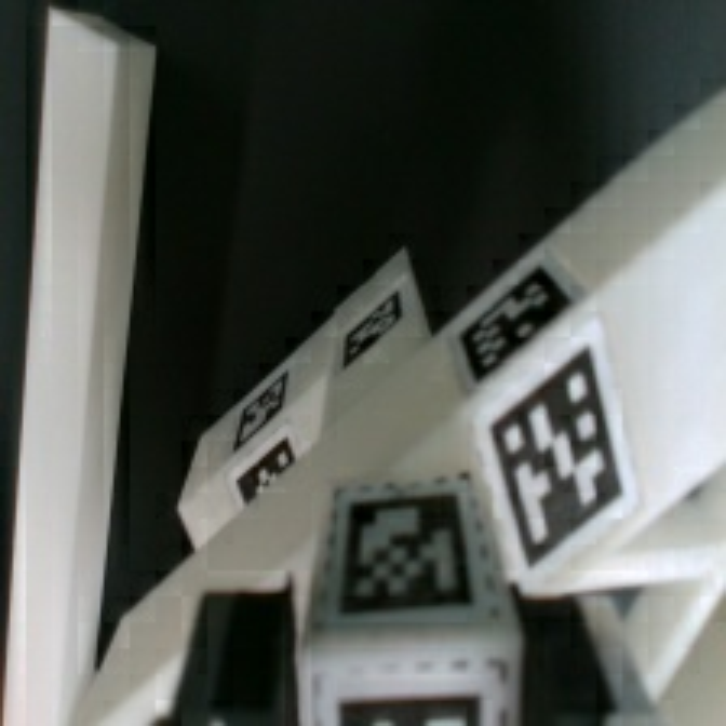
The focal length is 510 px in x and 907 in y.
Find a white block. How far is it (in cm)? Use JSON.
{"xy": [95, 92], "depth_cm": 15.6}
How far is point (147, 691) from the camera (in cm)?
11.9
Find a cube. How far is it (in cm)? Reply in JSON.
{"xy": [413, 617], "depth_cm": 6.7}
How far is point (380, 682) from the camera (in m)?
0.07
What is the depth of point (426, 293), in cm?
19.8
